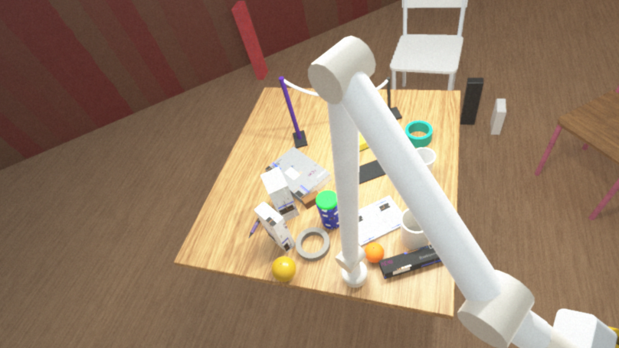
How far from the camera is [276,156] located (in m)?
1.432

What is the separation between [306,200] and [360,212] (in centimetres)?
18.7

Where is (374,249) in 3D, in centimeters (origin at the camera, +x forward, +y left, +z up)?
(103.6, -19.1, -22.3)

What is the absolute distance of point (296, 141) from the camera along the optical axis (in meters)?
1.442

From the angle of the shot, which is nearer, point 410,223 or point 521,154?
point 410,223

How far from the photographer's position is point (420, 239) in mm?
1011

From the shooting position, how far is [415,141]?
1.290 m

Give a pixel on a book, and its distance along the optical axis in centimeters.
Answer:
(300,173), 130.3 centimeters

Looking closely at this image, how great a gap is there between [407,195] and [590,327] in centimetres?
29.2

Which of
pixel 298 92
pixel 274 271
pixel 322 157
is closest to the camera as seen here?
pixel 274 271

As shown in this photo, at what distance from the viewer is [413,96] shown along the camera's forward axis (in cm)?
149.5

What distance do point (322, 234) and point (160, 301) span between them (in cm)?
151.7

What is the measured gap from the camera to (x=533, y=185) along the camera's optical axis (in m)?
2.160

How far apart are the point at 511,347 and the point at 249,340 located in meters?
1.310

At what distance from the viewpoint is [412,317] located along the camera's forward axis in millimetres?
1823

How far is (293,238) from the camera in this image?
117.8 centimetres

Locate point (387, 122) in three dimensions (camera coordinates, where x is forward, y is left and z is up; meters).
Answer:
(0.414, -0.091, 0.060)

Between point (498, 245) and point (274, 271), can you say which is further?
point (498, 245)

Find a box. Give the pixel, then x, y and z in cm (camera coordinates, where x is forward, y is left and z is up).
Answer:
(275,226), at (102.7, 9.8, -15.3)
